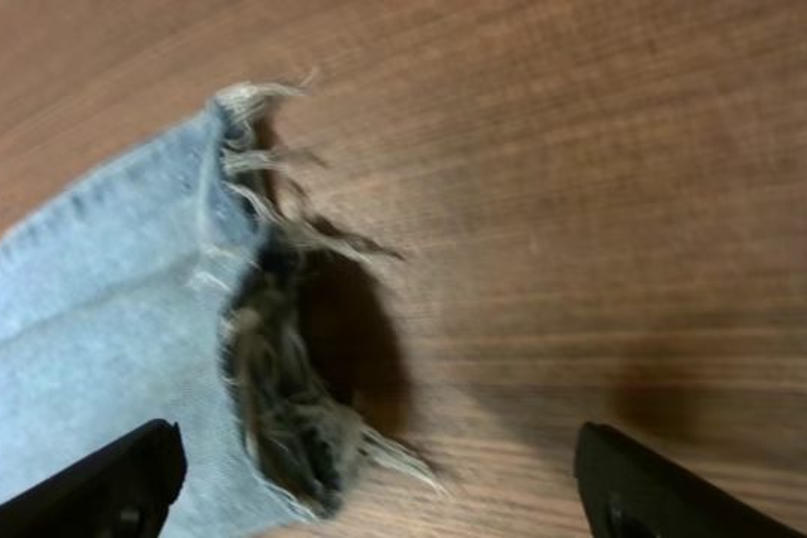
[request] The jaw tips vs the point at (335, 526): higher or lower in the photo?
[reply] Higher
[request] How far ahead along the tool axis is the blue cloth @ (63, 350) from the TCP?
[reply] Around 0.107 metres
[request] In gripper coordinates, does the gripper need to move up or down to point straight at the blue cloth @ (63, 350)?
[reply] Down
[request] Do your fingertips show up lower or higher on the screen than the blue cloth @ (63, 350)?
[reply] Lower
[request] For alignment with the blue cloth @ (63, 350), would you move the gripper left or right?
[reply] Left
